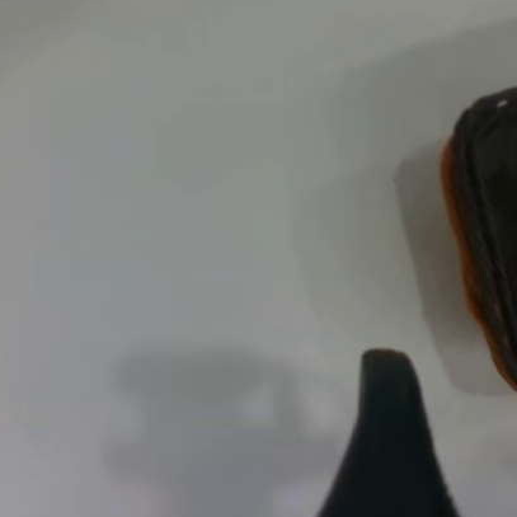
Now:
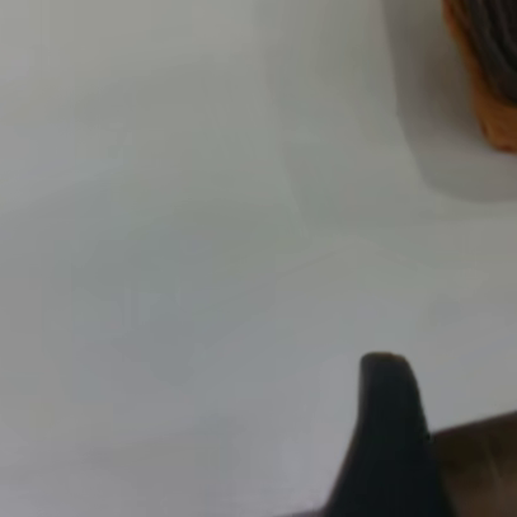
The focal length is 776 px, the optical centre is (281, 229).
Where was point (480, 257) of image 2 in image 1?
[505, 449]
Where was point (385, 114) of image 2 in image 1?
[413, 322]
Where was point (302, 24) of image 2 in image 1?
[332, 240]
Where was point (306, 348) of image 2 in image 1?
out of view
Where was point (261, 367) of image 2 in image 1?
out of view
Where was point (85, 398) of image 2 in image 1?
out of view
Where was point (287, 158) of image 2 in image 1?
[333, 375]
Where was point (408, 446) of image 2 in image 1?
on the gripper
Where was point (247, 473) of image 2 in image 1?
out of view
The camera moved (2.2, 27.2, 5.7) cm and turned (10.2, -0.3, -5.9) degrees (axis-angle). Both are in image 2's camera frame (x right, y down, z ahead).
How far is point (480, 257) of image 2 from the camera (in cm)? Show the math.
Same point in image 1: (505, 449)
Lens distortion: small
Corrected for the turn = (505, 449) rotated by (-10.2, 0.3, 5.9) degrees = (493, 633)
Shift in y = 633 - 257 = 376 px
Pixels from centre = 633 - 229 = 404 px
Depth = (focal length * move down - pixels from centre * move ahead) / shift = (776 * 27.2 - 404 * 5.7) / 376 = (21107.2 - 2302.8) / 376 = 18804.4 / 376 = 50.0 cm
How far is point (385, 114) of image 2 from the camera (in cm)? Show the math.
Same point in image 1: (413, 322)
Lens distortion: small
Corrected for the turn = (413, 322) rotated by (-10.2, 0.3, 5.9) degrees = (405, 481)
Shift in y = 481 - 114 = 367 px
Pixels from centre = 481 - 229 = 252 px
Depth = (focal length * move down - pixels from centre * move ahead) / shift = (776 * 27.2 - 252 * 5.7) / 367 = (21107.2 - 1436.4) / 367 = 19670.8 / 367 = 53.6 cm
